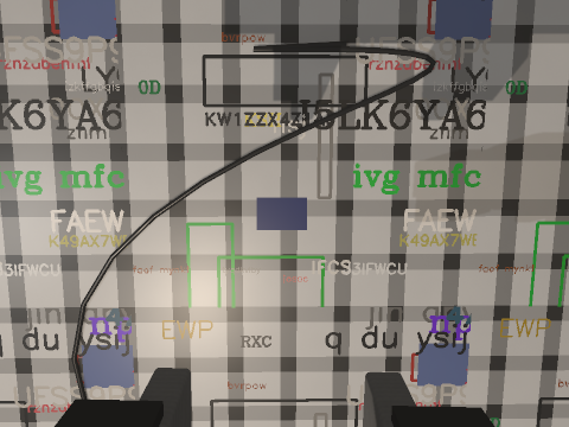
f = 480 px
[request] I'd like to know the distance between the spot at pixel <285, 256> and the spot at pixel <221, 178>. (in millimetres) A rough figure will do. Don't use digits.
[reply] Sixty millimetres.
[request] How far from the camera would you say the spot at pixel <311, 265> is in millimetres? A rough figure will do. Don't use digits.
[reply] Two hundred ninety millimetres.
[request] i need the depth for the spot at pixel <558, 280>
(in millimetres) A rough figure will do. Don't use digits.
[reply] Two hundred ninety-seven millimetres.
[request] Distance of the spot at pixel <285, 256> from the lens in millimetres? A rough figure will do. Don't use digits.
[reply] Two hundred eighty-nine millimetres.
